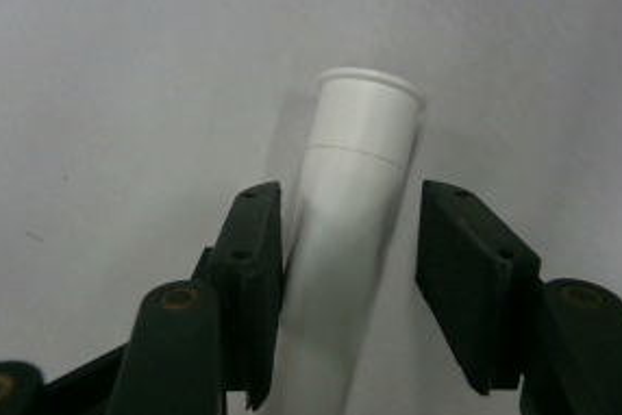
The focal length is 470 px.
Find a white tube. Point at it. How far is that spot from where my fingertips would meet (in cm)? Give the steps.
Where the fingertips would meet: at (353, 218), depth ≈ 11.4 cm
White tube: at (359, 148), depth ≈ 10.3 cm
Forward = object depth - fingertip depth = 10.3 - 11.4 = -1.1 cm
Right of the fingertips ≈ 0.1 cm
Down from the fingertips ≈ -1.6 cm
Straight-line distance = √(forward² + right² + down²) = √((-1.1)² + 0.1² + (-1.6)²) = 1.9 cm
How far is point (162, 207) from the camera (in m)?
0.123
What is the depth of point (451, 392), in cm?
11.9
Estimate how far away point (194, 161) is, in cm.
12.5
